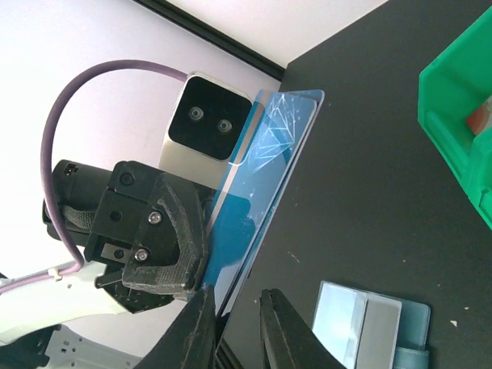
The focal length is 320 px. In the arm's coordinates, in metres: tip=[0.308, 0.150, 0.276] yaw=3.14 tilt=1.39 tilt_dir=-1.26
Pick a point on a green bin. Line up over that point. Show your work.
Green bin: at (451, 105)
Where the gripper would land: (239, 304)
Error right in the image ≈ 0.043 m
Error up in the image ≈ 0.257 m
Image right, in the arm's axes = (cos(yaw), sin(yaw)) = (cos(3.14), sin(3.14)) = (-1.000, 0.002)
Image up, in the arm's axes = (-sin(yaw), cos(yaw)) = (-0.002, -1.000)
Move = error right · image right + error up · image up = 0.043 · (-1.000, 0.002) + 0.257 · (-0.002, -1.000) = (-0.044, -0.257) m
Goal = tip + move = (0.308, 0.150) + (-0.044, -0.257) = (0.264, -0.107) m
Length of the move = √((-0.044)² + (-0.257)²) = 0.261 m
Lined up already (within 0.02 m)? 0.261 ≥ 0.02, so no
